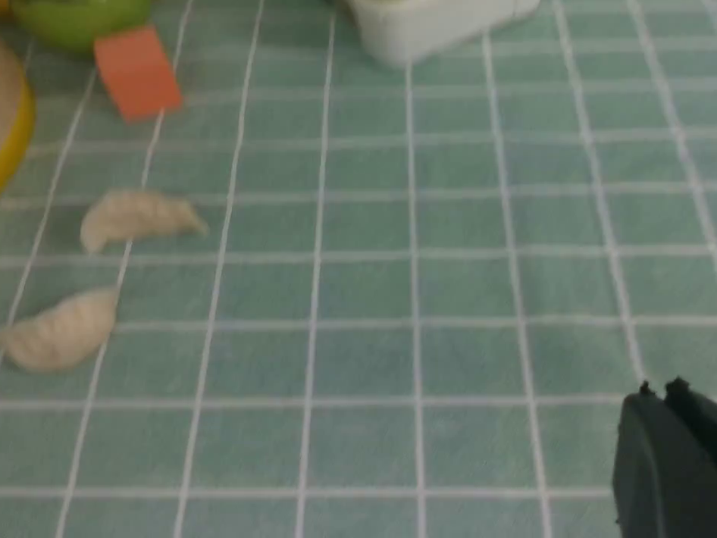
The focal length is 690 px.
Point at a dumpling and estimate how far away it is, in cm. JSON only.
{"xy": [52, 339], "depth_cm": 30.2}
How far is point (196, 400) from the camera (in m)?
0.30
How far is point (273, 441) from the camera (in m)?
0.29
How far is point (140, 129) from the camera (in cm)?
39.7
